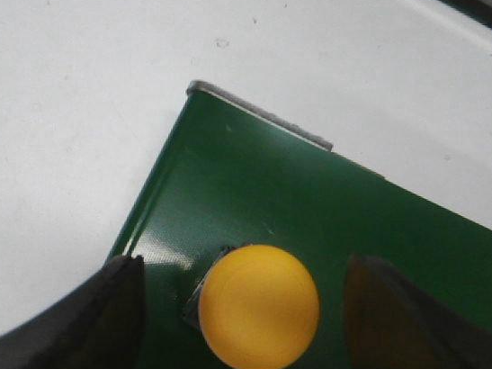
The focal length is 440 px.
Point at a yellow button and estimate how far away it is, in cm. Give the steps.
Location: (260, 307)
Opposite edges: (206, 272), (310, 345)
Size in the image = sqrt((310 - 206)**2 + (345 - 272)**2) = 127 px
Physical size ~ 3.8 cm
Depth = focal length * physical size / size in the image = 440 * 3.8 / 127 = 13.2 cm
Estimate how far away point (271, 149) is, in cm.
22.4
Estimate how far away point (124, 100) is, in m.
0.29
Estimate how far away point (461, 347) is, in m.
0.07
